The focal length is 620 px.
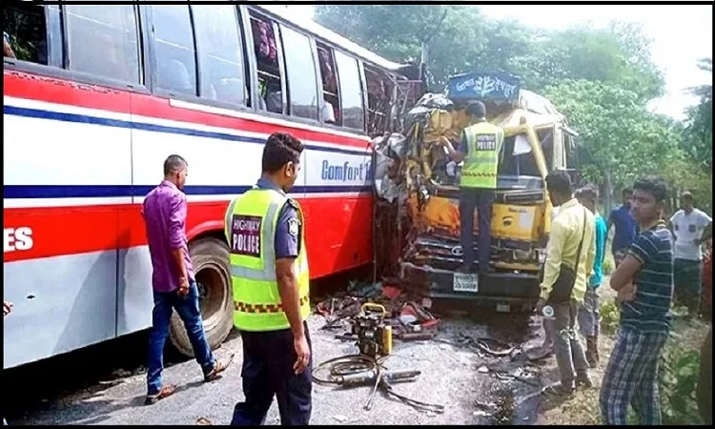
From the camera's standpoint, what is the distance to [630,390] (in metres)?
3.29

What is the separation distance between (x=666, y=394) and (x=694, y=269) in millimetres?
737

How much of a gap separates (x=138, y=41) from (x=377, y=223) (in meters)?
4.24

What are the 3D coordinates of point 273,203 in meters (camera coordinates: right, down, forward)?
(-0.41, -0.05, 3.03)

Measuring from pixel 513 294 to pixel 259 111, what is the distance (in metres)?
2.97

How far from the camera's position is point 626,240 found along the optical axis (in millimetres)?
4965

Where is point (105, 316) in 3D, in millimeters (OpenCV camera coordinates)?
(-1751, 705, 4328)

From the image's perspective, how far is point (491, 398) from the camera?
14.7ft

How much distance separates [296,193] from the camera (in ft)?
21.0

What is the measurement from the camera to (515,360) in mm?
5219

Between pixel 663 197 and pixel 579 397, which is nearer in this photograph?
pixel 663 197

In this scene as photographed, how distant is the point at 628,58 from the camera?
5.07m

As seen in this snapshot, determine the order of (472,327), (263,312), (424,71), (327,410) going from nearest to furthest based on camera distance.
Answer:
(263,312)
(327,410)
(472,327)
(424,71)

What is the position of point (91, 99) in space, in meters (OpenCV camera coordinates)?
(-1.74, -0.75, 4.08)

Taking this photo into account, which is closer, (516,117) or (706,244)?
(706,244)

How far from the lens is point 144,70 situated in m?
4.54

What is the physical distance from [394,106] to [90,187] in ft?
19.3

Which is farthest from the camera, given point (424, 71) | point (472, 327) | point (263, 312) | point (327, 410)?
point (424, 71)

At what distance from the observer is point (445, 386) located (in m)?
4.64

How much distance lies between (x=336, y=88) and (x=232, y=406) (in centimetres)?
418

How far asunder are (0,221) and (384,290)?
4.33 m

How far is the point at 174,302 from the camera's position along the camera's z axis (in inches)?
174
